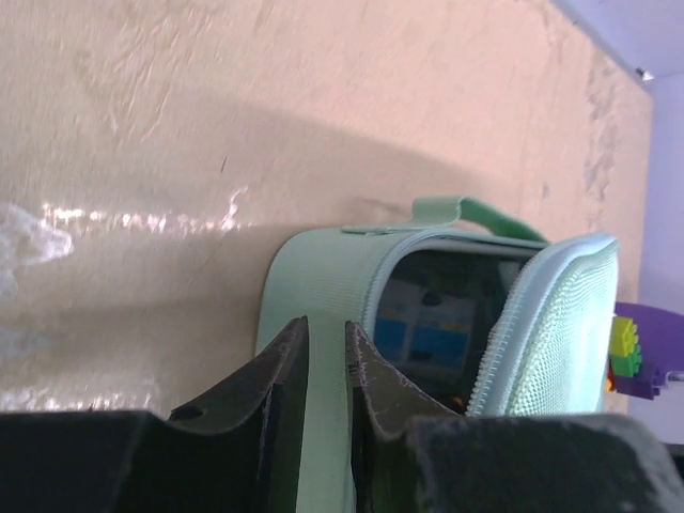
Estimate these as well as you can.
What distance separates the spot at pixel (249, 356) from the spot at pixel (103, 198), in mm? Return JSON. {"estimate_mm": 100}
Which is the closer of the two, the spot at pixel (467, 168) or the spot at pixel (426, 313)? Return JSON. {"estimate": "spot at pixel (426, 313)"}
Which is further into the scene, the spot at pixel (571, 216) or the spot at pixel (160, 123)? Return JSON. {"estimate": "spot at pixel (571, 216)"}
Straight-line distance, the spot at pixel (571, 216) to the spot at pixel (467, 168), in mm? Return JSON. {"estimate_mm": 204}
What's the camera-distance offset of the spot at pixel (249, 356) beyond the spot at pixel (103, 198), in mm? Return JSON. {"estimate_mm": 47}
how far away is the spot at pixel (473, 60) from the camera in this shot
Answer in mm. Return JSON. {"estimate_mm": 321}
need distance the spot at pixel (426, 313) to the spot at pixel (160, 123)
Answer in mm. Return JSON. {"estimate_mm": 177}
